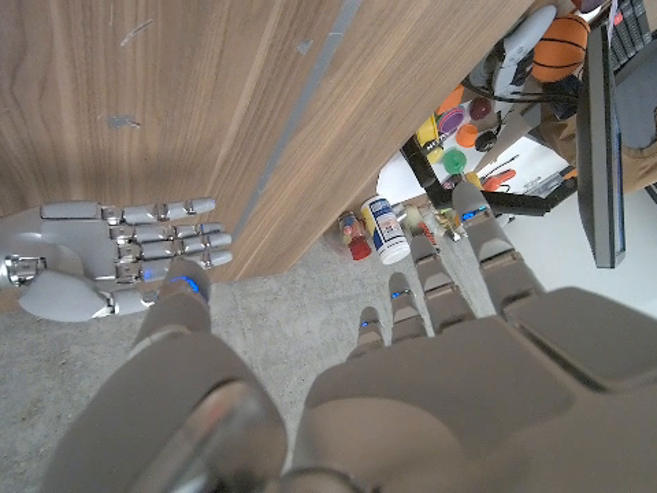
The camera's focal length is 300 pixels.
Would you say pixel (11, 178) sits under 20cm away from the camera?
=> no
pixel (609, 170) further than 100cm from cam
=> no
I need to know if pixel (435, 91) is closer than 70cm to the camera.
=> yes
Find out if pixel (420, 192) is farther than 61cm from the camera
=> yes
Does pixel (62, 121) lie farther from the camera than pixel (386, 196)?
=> no
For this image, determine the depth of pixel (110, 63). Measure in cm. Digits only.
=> 31.1
